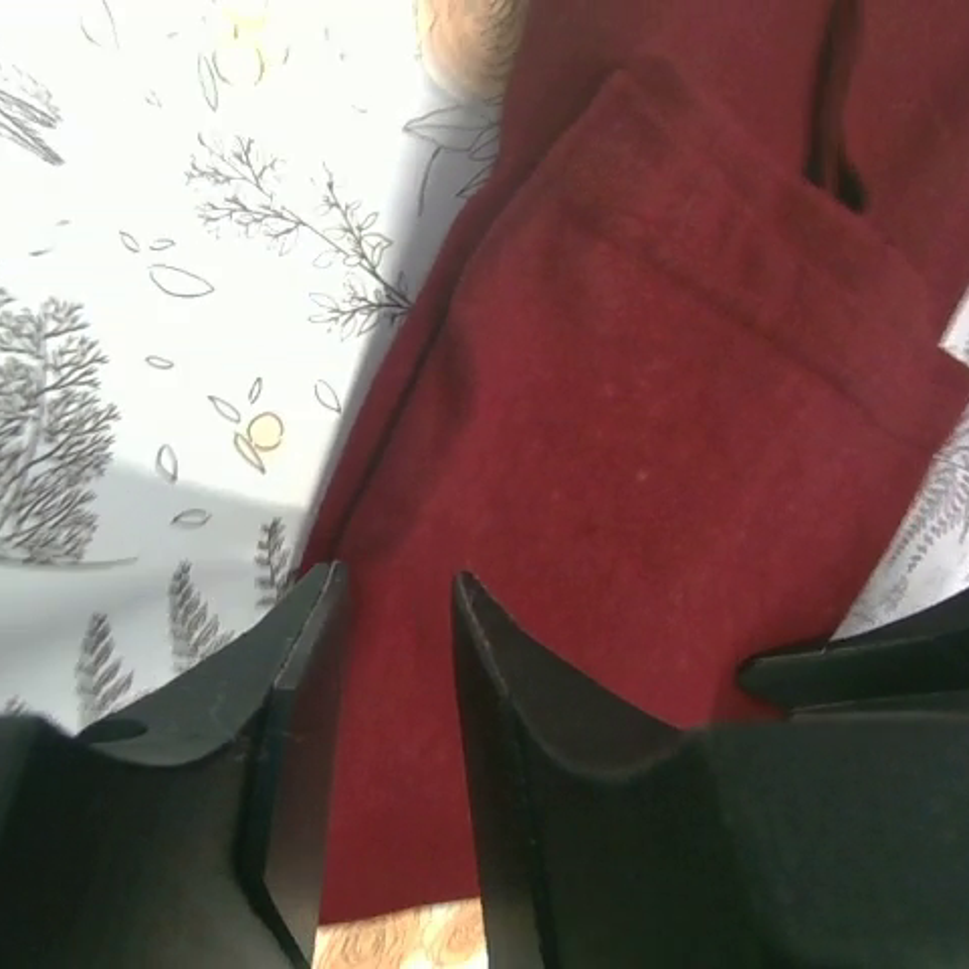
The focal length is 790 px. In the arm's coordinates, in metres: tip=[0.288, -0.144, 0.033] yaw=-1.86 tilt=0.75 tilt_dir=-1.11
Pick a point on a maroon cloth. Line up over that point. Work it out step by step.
Maroon cloth: at (665, 398)
Where the gripper would land: (336, 546)
Offset right in the image ≈ 0.094 m
Offset up in the image ≈ 0.018 m
Image right, in the arm's axes = (cos(yaw), sin(yaw)) = (cos(-1.86), sin(-1.86)) = (-0.285, -0.958)
Image up, in the arm's axes = (-sin(yaw), cos(yaw)) = (0.958, -0.285)
Move = offset right × image right + offset up × image up = 0.094 × (-0.285, -0.958) + 0.018 × (0.958, -0.285) = (-0.010, -0.095) m
Target = tip + move = (0.288, -0.144) + (-0.010, -0.095) = (0.278, -0.239) m
Distance to move = √((-0.010)² + (-0.095)²) = 0.096 m
Already lined up (within 0.02 m)? 0.096 ≥ 0.02, so no
